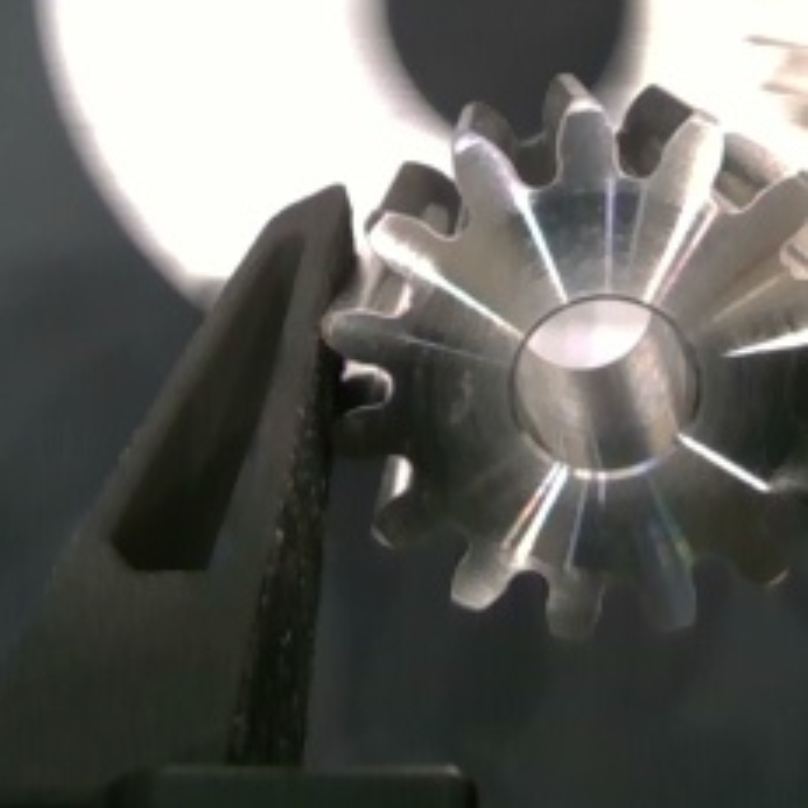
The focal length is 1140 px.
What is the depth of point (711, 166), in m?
0.097
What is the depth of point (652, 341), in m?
0.099
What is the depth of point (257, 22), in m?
0.184
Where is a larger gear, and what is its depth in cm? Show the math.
Position in the image: (596, 302)
Opposite edges: (465, 602), (742, 140)
Size in the image = sqrt((742 - 465)**2 + (602 - 140)**2) = 539 px
Actual size ~ 4.9 cm
Depth = focal length * actual size / size in the image = 1140 * 4.9 / 539 = 10.4 cm
